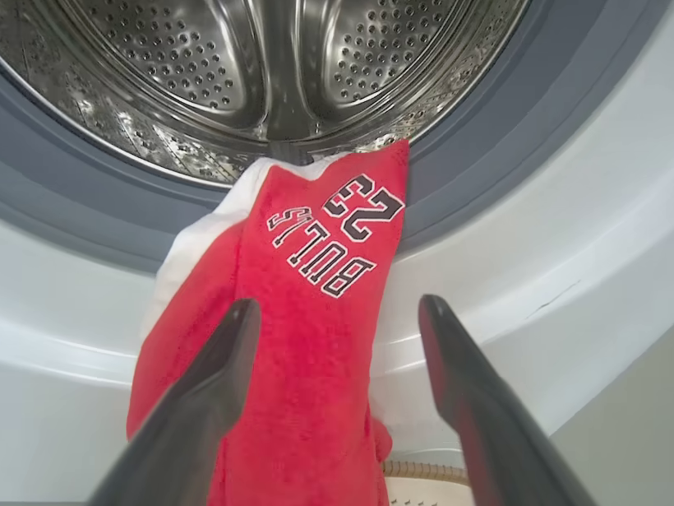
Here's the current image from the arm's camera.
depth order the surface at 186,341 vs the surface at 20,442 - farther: the surface at 20,442
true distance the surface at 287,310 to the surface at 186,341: 2 inches
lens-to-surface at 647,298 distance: 9 inches
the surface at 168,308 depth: 8 inches
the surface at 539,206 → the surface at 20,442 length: 14 inches
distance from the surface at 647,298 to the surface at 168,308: 11 inches
